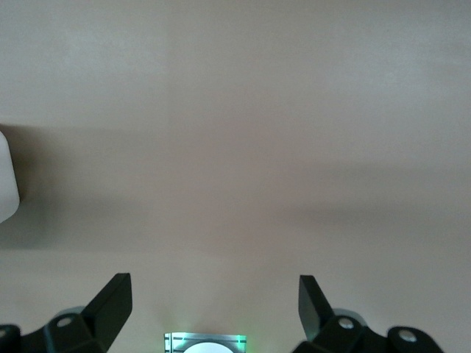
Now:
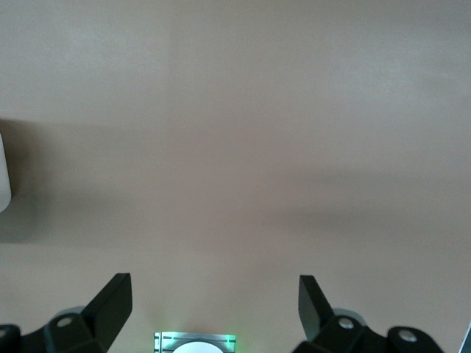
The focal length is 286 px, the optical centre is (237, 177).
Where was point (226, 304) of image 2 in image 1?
[235, 304]
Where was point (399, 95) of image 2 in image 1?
[408, 85]
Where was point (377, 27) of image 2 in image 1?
[382, 14]
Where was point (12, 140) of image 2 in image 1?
[18, 145]
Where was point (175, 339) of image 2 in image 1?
[185, 340]
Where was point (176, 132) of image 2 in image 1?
[178, 132]
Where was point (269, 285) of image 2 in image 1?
[278, 285]
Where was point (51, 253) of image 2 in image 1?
[61, 256]
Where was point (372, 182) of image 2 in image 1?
[381, 176]
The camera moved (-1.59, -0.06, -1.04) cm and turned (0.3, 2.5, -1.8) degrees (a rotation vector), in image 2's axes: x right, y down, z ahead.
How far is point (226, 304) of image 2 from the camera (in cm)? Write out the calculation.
Match in image 1: (235, 304)
Lens distortion: small
Without the rotation = (235, 304) rotated by (-0.3, -2.5, 1.8) degrees = (218, 306)
Parallax in x = 218 − 226 = -8 px, too small to triangulate
Depth by eye ≈ 65.8 cm
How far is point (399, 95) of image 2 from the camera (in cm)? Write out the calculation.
Match in image 1: (408, 85)
Lens distortion: small
Without the rotation = (408, 85) rotated by (-0.3, -2.5, 1.8) degrees = (394, 94)
Parallax in x = 394 − 399 = -5 px, too small to triangulate
Depth by eye ≈ 53.6 cm
